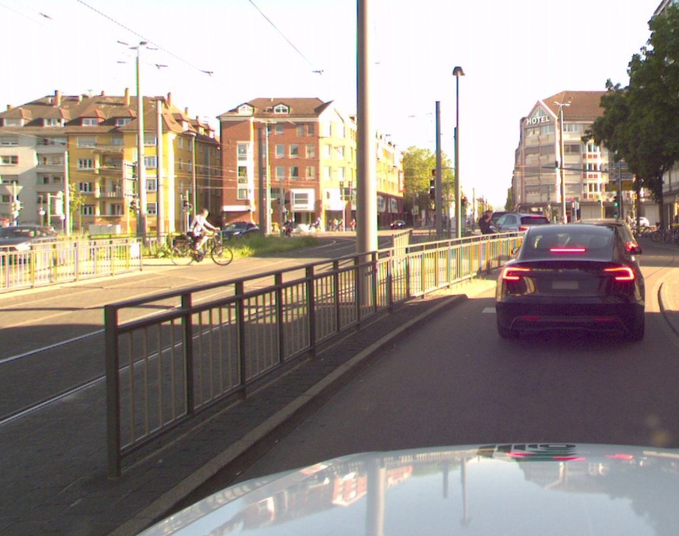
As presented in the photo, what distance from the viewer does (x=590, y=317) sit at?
6449mm

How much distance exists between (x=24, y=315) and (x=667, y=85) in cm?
2430

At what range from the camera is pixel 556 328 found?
6622 millimetres

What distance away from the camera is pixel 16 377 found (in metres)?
6.85

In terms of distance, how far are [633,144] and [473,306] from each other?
67.0 feet

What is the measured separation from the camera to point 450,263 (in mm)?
11721

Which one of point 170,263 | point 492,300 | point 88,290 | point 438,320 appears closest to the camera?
point 438,320

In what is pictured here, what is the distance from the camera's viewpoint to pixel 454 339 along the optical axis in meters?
7.55

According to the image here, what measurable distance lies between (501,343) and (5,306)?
9.37 meters

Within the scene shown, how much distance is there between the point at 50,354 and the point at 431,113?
67.2 feet

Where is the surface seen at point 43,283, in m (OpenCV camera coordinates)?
(-5.91, 0.25, 15.57)

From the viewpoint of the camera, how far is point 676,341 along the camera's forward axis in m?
6.65

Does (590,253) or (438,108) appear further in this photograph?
(438,108)

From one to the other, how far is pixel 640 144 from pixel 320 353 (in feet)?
80.5

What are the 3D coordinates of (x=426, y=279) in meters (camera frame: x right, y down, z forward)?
(1.59, 0.21, 10.55)

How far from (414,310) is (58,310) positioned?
598cm

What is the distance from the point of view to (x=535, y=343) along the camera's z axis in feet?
22.5

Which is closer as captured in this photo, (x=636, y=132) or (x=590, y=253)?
(x=590, y=253)

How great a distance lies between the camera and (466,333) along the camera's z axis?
792cm

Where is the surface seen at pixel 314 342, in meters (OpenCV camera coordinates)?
(-0.14, 0.74, 6.62)

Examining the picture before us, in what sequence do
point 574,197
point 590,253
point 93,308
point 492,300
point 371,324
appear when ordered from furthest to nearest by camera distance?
point 574,197 > point 93,308 > point 492,300 > point 371,324 > point 590,253

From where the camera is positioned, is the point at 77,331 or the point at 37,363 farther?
the point at 77,331

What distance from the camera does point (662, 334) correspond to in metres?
7.01
